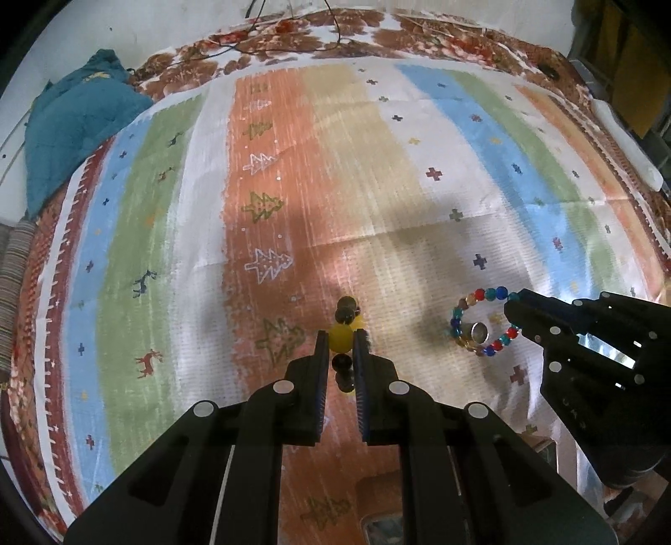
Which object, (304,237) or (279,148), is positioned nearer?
(304,237)

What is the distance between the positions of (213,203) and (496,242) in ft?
0.975

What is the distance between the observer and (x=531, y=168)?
276 mm

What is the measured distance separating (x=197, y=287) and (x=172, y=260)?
0.048 m

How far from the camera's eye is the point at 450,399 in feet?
0.575

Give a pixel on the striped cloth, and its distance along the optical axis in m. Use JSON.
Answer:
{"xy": [378, 176], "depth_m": 0.258}

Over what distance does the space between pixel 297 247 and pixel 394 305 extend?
0.320ft

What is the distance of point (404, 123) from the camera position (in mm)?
296

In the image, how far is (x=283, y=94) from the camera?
32.4 centimetres

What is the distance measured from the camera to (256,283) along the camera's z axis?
210 mm

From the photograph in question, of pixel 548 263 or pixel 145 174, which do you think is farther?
pixel 145 174

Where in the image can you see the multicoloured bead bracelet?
(487, 321)

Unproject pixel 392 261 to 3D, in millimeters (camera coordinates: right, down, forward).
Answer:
(45, -13, 221)

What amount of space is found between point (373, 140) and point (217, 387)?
1.009ft

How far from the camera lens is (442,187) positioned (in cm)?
25.3

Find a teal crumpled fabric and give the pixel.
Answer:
(80, 126)

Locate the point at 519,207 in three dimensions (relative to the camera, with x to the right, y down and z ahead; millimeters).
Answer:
(213, -82, 244)

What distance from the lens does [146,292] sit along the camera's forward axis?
0.206 m

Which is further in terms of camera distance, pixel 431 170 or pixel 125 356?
pixel 431 170

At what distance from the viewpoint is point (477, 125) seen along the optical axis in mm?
305
